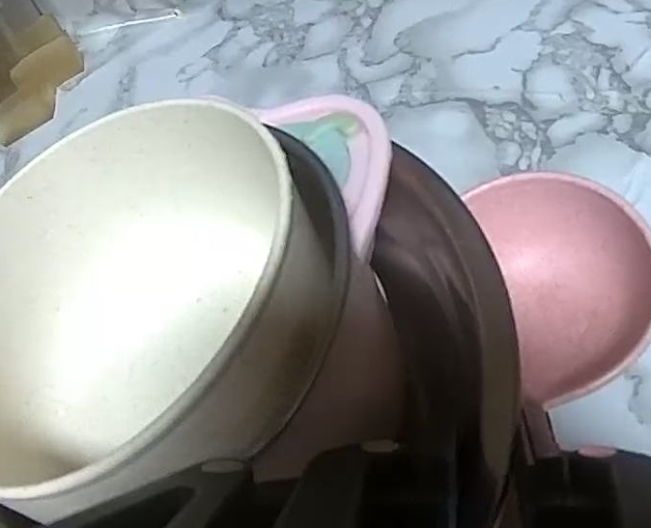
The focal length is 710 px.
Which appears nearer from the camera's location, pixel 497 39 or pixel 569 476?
pixel 569 476

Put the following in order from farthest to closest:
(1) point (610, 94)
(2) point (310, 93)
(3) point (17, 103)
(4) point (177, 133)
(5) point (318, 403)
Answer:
(3) point (17, 103) → (2) point (310, 93) → (1) point (610, 94) → (4) point (177, 133) → (5) point (318, 403)

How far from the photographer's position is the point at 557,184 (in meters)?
0.195

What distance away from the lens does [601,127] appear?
284mm

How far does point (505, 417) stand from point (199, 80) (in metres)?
0.329

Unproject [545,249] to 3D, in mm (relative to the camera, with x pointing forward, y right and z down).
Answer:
(201, 63, -4)

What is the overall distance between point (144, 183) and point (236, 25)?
0.275 metres

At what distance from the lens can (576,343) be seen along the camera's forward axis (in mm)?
187

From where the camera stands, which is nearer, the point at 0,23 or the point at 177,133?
the point at 177,133

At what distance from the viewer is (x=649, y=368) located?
221 mm

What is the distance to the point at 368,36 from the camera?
0.374 m

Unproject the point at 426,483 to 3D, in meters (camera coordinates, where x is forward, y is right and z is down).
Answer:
(0.097, 0.013, 0.031)

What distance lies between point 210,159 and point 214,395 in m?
0.073

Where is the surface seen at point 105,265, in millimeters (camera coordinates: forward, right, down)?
(190, -60, 1)

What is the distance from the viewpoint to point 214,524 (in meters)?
0.081

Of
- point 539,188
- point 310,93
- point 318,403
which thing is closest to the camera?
point 318,403

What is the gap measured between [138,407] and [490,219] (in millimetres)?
111

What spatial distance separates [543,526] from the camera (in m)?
0.094

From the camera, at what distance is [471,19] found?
13.91 inches

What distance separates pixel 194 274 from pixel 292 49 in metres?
0.236

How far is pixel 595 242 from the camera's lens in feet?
0.625

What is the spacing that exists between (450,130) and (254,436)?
8.68 inches
